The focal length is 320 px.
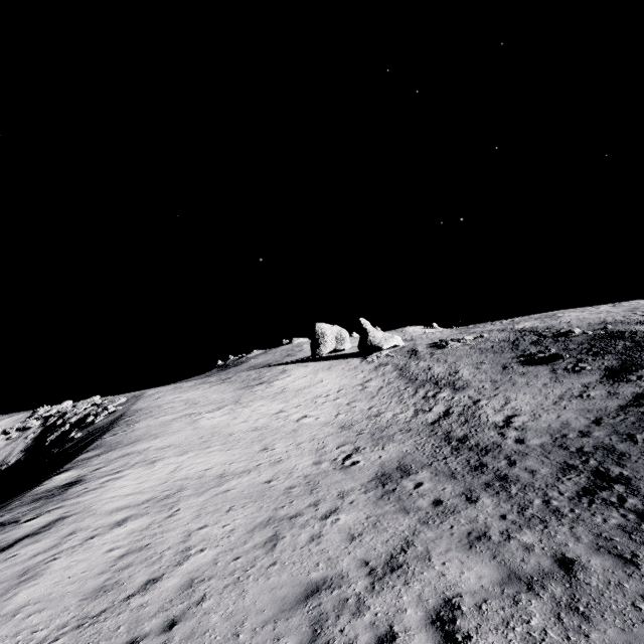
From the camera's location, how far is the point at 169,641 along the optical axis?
19.0 feet

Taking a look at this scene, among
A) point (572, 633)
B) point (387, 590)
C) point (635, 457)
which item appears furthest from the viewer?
point (635, 457)

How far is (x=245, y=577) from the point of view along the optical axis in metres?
7.48

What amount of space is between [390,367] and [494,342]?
13.2 metres

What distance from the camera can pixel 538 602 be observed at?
18.3ft

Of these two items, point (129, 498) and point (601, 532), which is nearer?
point (601, 532)

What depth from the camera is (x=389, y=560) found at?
293 inches

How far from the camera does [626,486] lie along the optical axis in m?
9.36

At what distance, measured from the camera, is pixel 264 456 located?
18422 mm

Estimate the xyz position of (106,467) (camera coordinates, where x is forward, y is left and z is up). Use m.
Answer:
(17.98, 12.06, -8.12)

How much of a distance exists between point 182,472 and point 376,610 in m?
13.4

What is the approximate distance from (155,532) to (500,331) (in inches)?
1826

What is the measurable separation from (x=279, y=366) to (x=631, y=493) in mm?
48465

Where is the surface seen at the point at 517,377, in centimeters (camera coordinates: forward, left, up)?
(2733, -1661, -474)

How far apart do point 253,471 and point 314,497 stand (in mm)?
5012

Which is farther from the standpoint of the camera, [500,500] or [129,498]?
[129,498]

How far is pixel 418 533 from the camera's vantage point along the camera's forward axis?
856 cm

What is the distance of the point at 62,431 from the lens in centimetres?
3816

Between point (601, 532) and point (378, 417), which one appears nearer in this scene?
point (601, 532)

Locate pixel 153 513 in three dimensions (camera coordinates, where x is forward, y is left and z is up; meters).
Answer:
(11.81, 6.18, -7.03)

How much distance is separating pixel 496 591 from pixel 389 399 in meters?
23.6

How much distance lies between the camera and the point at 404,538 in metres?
8.38

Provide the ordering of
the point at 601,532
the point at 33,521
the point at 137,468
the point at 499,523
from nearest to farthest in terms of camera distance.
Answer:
1. the point at 601,532
2. the point at 499,523
3. the point at 33,521
4. the point at 137,468
